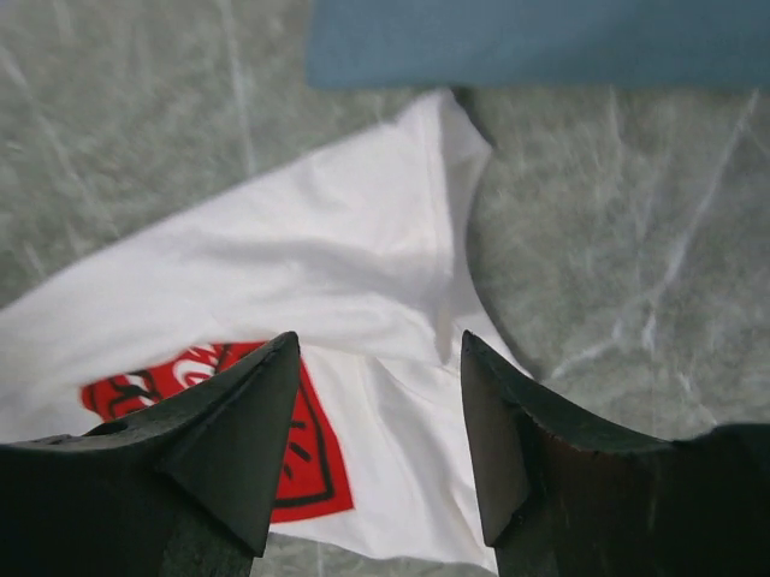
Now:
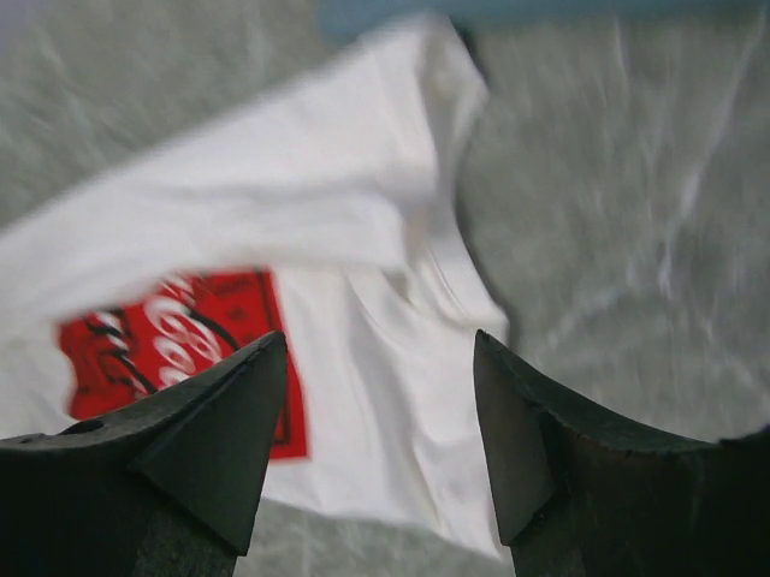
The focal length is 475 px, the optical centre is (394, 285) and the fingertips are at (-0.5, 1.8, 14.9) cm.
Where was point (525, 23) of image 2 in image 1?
[522, 86]
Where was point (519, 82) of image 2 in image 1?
[514, 142]
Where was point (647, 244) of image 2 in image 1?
[634, 305]
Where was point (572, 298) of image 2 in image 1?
[562, 351]
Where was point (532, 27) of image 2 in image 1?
[528, 89]
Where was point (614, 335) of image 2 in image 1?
[600, 384]
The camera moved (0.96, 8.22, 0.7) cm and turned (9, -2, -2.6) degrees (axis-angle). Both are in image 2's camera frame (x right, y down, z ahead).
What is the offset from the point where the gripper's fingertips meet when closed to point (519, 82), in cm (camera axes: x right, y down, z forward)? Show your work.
Same point in image 1: (514, 142)
Lens distortion: small
Without the rotation = (514, 142) rotated by (-9, 2, 2.6) degrees = (532, 225)
Parallax in y = 225 - 82 = 143 px
Pixels from centre = 225 - 285 = -60 px
Depth = (focal length · move down - pixels from centre · move ahead) / parallax = (475 · 8.22 - (-60) · 0.7) / 143 = (3904.5 - (-42)) / 143 = 3946.5 / 143 = 27.6 cm
Right of the camera = (x - centre x) · depth / focal length = (519 - 394) · 27.6 / 475 = 7.3 cm
Down from the camera = (y - centre y) · depth / focal length = (82 - 285) · 27.6 / 475 = -11.8 cm
Offset = (right, down, depth) - fingertips = (7.3, -11.8, 27.6) - (-0.5, 1.8, 14.9) = (7.8, -13.6, 12.7) cm
Would closing now pinch that exact spot? no
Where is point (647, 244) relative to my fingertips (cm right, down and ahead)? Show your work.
Same point in image 1: (634, 305)
Lens distortion: small
Without the rotation = (634, 305) rotated by (-9, 2, 2.6) degrees = (658, 394)
Parallax in y = 394 - 244 = 150 px
Pixels from centre = 394 - 285 = 109 px
Depth = (focal length · move down - pixels from centre · move ahead) / parallax = (475 · 8.22 - 109 · 0.7) / 150 = (3904.5 - 76.3) / 150 = 3828.2 / 150 = 25.5 cm
Right of the camera = (x - centre x) · depth / focal length = (647 - 394) · 25.5 / 475 = 13.6 cm
Down from the camera = (y - centre y) · depth / focal length = (244 - 285) · 25.5 / 475 = -2.2 cm
Offset = (right, down, depth) - fingertips = (13.6, -2.2, 25.5) - (-0.5, 1.8, 14.9) = (14.1, -4.0, 10.6) cm
Would closing now pinch that exact spot? no
